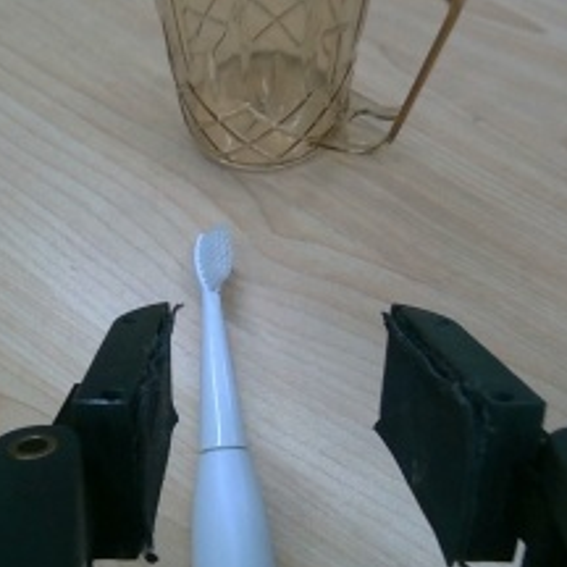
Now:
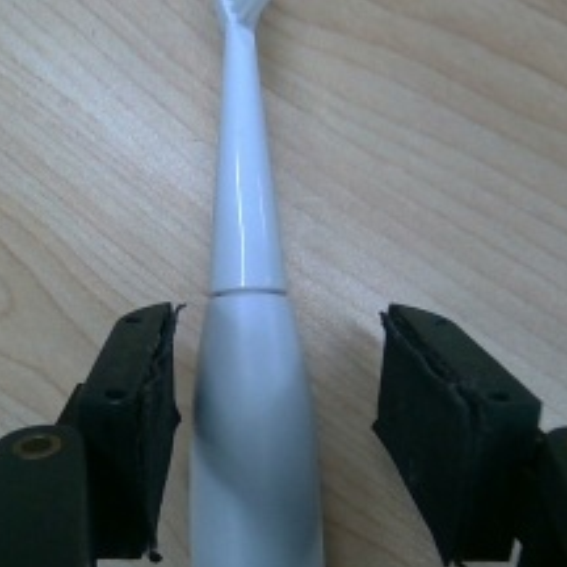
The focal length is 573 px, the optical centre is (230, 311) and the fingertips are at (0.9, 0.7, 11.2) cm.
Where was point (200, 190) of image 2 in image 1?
[190, 386]
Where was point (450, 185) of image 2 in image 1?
[345, 374]
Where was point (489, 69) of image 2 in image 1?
[362, 304]
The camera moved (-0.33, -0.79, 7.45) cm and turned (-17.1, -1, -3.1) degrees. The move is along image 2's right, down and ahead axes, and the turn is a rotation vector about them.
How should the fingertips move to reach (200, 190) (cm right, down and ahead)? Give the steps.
Same point in image 1: (190, 386)
Lens distortion: small
Without the rotation = (190, 386) rotated by (17.1, 1, 3.1) degrees = (201, 212)
Shift in y = 212 - 190 = 22 px
Pixels from centre = 212 - 311 = -99 px
Depth = (focal length * move down - pixels from centre * move ahead) / shift = (573 * (-0.79) - (-99) * 7.45) / 22 = (-452.67 - (-737.55)) / 22 = 284.88 / 22 = 12.9 cm
Right of the camera = (x - centre x) * depth / focal length = (200 - 230) * 12.9 / 573 = -0.7 cm
Down from the camera = (y - centre y) * depth / focal length = (190 - 311) * 12.9 / 573 = -2.7 cm
From the fingertips = (right, down, depth) - fingertips = (-0.7, -2.7, 12.9) - (0.9, 0.7, 11.2) = (-1.6, -3.4, 1.7) cm
Between the fingers? no
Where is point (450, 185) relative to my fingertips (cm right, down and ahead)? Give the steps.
Same point in image 1: (345, 374)
Lens distortion: small
Without the rotation = (345, 374) rotated by (17.1, 1, 3.1) degrees = (358, 208)
Shift in x = 358 - 450 = -92 px
Pixels from centre = 358 - 230 = 128 px
Depth = (focal length * move right - pixels from centre * move ahead) / shift = (573 * (-0.33) - 128 * 7.45) / (-92) = (-189.09 - 953.6) / (-92) = -1142.69 / (-92) = 12.4 cm
Right of the camera = (x - centre x) * depth / focal length = (450 - 230) * 12.4 / 573 = 4.8 cm
Down from the camera = (y - centre y) * depth / focal length = (185 - 311) * 12.4 / 573 = -2.7 cm
From the fingertips = (right, down, depth) - fingertips = (4.8, -2.7, 12.4) - (0.9, 0.7, 11.2) = (3.9, -3.4, 1.2) cm
Between the fingers? no
